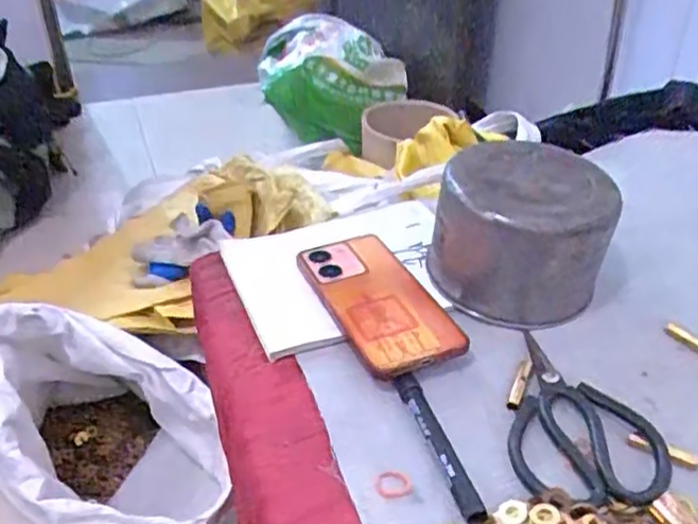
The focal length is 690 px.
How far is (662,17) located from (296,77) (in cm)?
58.3

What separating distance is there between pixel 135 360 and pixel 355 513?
1.238ft

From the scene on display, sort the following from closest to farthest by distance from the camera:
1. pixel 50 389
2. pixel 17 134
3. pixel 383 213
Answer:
pixel 383 213 → pixel 50 389 → pixel 17 134

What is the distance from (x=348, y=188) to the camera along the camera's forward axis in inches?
44.25

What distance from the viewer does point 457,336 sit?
488mm

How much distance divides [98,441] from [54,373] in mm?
158

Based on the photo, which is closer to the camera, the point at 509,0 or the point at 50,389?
the point at 50,389

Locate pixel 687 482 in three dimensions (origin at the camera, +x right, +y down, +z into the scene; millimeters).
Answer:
(203, 132, 415)

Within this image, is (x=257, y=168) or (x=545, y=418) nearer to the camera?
(x=545, y=418)

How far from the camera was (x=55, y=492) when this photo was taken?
0.65m

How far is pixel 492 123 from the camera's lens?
3.206 ft

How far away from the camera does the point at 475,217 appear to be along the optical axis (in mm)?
489

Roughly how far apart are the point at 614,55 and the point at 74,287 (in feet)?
2.99

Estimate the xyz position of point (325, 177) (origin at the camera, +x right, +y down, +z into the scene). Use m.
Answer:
(-0.040, -0.140, 1.148)

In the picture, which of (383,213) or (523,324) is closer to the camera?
(523,324)

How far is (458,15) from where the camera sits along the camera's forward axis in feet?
4.79

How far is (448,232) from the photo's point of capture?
1.716 ft

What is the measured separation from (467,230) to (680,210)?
232 millimetres

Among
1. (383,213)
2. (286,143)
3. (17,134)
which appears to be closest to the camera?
(383,213)

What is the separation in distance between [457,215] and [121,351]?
39.6 centimetres

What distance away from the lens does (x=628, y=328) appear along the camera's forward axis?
51.8cm

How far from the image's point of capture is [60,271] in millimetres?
1091

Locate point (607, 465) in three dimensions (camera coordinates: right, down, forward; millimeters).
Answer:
(157, 123, 420)
